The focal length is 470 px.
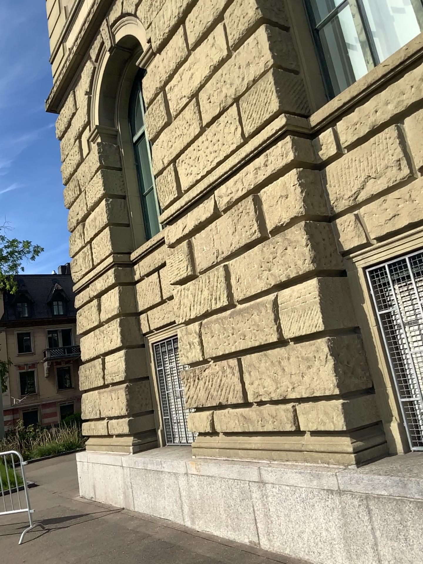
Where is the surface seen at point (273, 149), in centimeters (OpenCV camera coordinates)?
(61, -122, 454)

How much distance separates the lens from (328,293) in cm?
397

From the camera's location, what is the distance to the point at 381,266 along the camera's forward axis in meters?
3.88

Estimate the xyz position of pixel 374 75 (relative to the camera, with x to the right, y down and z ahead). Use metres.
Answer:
(1.33, -1.63, 3.82)

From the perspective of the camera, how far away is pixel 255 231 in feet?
15.1

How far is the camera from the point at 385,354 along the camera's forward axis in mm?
3916

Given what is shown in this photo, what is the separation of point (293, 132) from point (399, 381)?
93.9 inches

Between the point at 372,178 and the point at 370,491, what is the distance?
7.86 ft

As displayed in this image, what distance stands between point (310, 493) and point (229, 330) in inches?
67.1

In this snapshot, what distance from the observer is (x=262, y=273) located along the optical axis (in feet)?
14.6

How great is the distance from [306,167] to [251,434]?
258cm

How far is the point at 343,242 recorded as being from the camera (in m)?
4.12

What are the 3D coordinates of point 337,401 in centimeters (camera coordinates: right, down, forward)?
(102, 101, 379)

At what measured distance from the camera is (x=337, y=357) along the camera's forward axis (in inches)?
152

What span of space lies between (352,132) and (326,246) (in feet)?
3.29

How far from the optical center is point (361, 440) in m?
3.65

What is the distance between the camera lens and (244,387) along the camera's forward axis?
4.63 metres
